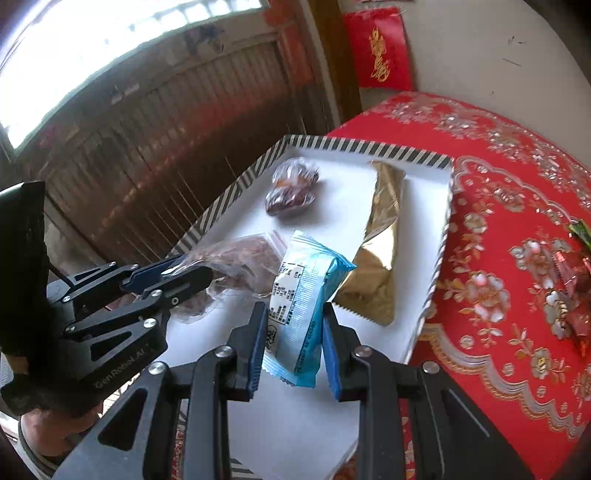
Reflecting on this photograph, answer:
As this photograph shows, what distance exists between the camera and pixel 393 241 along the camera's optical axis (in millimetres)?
150

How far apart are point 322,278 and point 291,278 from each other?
17 millimetres

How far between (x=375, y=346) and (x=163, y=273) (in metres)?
0.16

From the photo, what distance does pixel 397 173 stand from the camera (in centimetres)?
20.8

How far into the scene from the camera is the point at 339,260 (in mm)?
113

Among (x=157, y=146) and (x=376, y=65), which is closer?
(x=157, y=146)

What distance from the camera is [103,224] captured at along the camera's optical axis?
33.3cm

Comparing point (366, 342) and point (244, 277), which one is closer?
point (366, 342)

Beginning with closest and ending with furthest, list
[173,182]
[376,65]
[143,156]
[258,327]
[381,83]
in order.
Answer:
[258,327]
[143,156]
[173,182]
[376,65]
[381,83]

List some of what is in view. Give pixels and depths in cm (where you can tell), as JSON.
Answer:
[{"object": "red patterned tablecloth", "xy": [499, 206]}, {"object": "gold foil packet", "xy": [381, 250], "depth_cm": 15.0}]

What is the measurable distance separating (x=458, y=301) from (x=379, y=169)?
0.14 meters

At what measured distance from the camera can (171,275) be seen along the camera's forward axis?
14.9 centimetres

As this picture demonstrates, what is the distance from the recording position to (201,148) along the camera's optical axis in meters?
0.42

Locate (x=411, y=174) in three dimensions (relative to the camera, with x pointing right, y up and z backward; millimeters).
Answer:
(135, 85, -225)

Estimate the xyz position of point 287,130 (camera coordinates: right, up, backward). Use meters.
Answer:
(-0.015, 0.314, -0.544)

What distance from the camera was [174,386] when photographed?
6.3 cm

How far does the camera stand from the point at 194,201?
18.33 inches

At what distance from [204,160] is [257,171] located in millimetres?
239
